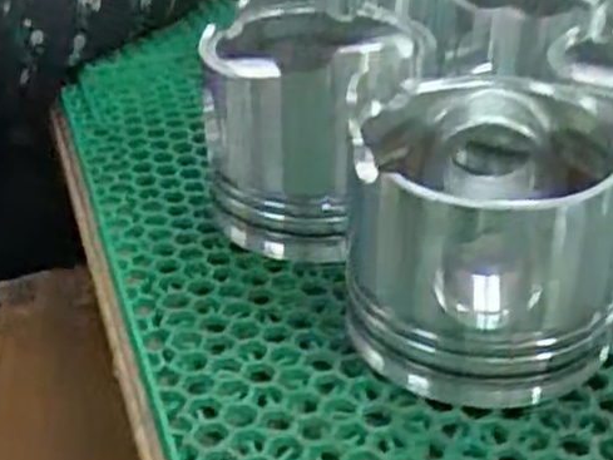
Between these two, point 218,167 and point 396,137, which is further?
point 218,167

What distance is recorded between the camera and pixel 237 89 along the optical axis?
33.4cm

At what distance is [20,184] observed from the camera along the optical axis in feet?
1.805

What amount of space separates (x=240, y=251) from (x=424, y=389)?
105 mm

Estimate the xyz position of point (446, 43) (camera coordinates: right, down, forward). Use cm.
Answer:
(6.4, -8.5, 40.4)

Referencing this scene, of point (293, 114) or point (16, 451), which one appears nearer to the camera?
point (293, 114)

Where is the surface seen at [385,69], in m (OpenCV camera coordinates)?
(0.028, -0.057, 0.318)

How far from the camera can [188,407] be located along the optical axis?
28.6cm

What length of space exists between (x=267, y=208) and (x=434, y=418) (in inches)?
4.31

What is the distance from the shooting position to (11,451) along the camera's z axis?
61.8 cm

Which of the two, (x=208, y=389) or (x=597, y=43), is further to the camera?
(x=597, y=43)

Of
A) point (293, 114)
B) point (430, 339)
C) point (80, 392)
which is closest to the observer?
point (430, 339)

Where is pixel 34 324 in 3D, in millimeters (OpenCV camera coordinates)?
(-195, 68, 640)

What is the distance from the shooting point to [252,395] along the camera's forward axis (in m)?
0.290

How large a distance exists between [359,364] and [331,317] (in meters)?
0.027

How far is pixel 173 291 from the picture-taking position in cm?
34.0

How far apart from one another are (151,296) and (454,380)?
12.2 cm

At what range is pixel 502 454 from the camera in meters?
0.268

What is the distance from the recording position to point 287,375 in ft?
0.982

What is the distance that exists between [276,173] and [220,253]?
0.047 metres

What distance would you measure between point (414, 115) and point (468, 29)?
0.336 ft

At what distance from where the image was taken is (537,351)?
272 mm

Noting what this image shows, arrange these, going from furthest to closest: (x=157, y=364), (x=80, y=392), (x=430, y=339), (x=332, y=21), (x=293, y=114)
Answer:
(x=80, y=392) → (x=332, y=21) → (x=293, y=114) → (x=157, y=364) → (x=430, y=339)
